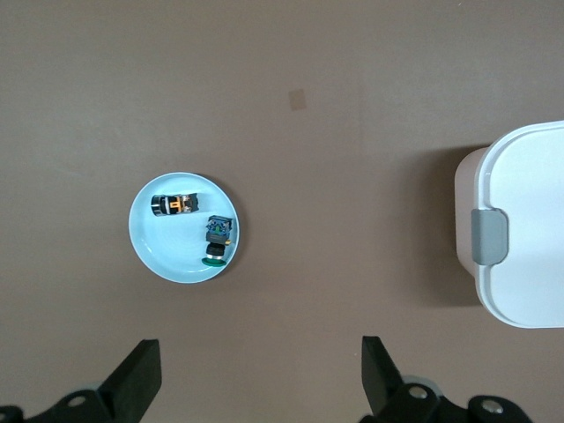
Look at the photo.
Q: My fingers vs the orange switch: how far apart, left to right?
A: 16.0cm to the left.
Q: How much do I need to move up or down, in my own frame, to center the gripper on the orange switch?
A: 4.8cm up.
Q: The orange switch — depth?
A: 53.0cm.
